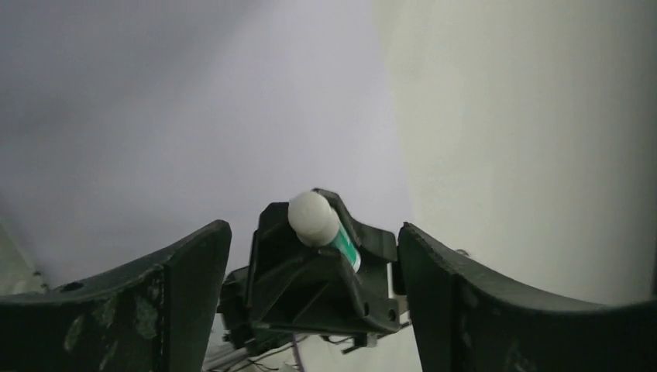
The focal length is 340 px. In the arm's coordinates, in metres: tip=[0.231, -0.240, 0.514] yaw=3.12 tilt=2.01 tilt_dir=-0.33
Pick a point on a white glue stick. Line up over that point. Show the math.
White glue stick: pixel (313, 218)
Where the gripper would land: (314, 227)
Offset right in the image ~ 0.001 m
Offset up in the image ~ -0.016 m (measured parallel to the ground, though from here the point appears above the landing spot)
Image right, in the arm's axes = (cos(yaw), sin(yaw)) = (cos(3.12), sin(3.12)) = (-1.000, 0.022)
Image up, in the arm's axes = (-sin(yaw), cos(yaw)) = (-0.022, -1.000)
Move = offset right * image right + offset up * image up = 0.001 * (-1.000, 0.022) + (-0.016) * (-0.022, -1.000) = (-0.001, 0.016) m
Target = tip + move = (0.231, -0.240) + (-0.001, 0.016) = (0.230, -0.224) m
Length of the move = sqrt((-0.001)**2 + 0.016**2) = 0.016 m
Lined up before the move (within 0.02 m)? 0.016 < 0.02, so yes
